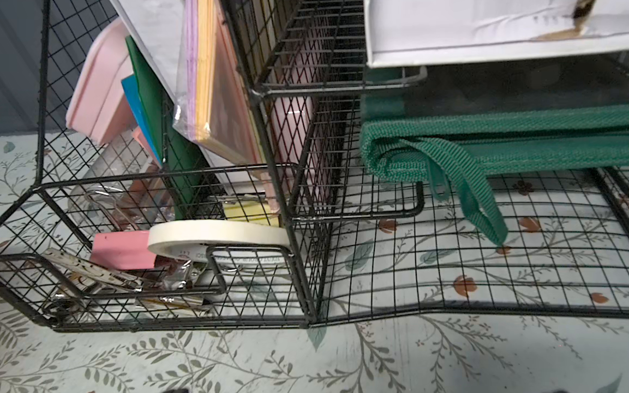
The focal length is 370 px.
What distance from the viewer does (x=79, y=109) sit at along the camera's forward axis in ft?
0.902

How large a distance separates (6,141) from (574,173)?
644 mm

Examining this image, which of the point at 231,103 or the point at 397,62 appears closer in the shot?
the point at 397,62

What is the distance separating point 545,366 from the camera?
0.603 feet

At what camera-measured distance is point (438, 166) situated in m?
0.164

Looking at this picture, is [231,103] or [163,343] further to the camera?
[163,343]

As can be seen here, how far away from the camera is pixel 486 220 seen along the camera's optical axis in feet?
0.547

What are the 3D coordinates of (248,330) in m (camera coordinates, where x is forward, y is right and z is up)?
(0.244, -0.040, -0.080)

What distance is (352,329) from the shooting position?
0.743 ft

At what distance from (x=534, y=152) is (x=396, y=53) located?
77mm

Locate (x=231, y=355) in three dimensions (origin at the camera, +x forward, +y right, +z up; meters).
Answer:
(0.235, -0.049, -0.091)

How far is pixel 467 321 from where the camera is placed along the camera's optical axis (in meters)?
0.212

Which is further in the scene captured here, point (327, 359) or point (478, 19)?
point (327, 359)

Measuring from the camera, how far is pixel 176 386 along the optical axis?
229 mm

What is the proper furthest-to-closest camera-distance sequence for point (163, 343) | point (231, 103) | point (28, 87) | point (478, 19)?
point (28, 87)
point (163, 343)
point (231, 103)
point (478, 19)

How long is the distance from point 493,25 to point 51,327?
314 millimetres

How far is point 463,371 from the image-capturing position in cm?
19.3

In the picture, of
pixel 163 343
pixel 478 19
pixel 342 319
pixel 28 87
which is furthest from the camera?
pixel 28 87

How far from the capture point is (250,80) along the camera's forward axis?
0.139 meters

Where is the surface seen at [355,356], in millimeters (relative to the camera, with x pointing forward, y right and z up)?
(215, 25, -88)

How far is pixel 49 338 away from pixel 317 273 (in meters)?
0.184

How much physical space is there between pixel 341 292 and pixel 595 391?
151 millimetres

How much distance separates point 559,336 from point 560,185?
0.123 m
